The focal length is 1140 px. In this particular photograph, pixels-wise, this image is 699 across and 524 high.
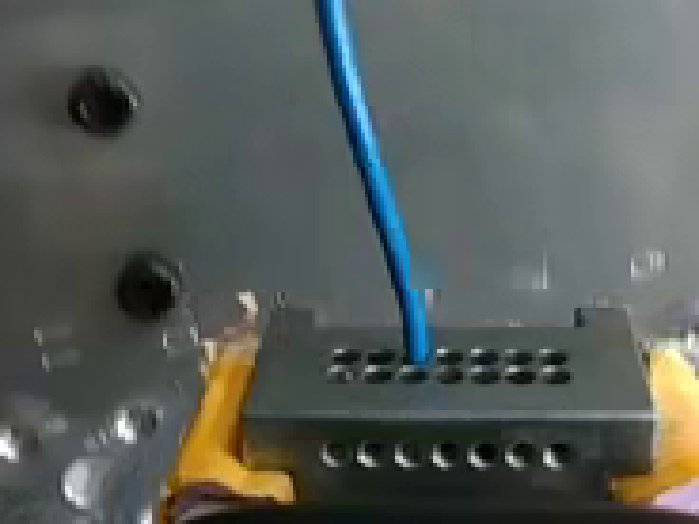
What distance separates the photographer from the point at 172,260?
189mm

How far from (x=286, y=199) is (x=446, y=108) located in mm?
30

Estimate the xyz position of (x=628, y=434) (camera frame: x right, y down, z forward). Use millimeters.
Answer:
(26, 16, 107)

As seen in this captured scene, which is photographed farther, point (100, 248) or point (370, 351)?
point (100, 248)

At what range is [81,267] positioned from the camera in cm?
19.0

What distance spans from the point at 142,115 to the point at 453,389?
8.7 cm

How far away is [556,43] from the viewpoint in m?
0.177

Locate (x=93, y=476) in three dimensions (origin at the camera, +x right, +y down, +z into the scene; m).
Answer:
(-0.044, 0.037, 0.204)

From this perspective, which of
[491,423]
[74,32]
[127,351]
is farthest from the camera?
[127,351]

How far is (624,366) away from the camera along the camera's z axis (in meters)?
0.115

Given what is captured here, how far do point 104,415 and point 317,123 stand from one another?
0.208 ft

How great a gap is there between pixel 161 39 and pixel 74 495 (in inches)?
3.26

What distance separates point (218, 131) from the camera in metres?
0.181

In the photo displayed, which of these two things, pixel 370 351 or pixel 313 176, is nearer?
pixel 370 351

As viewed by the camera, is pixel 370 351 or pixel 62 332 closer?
pixel 370 351

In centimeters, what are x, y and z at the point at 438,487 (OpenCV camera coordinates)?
(0.9, 2.2, 11.0)

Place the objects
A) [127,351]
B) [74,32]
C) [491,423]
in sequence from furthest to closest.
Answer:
[127,351] → [74,32] → [491,423]

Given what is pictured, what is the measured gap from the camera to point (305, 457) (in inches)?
4.39

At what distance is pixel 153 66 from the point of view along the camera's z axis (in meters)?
0.177

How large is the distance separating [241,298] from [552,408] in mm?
92

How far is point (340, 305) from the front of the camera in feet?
0.634

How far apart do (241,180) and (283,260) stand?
0.015m

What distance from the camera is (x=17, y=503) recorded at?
0.206 m
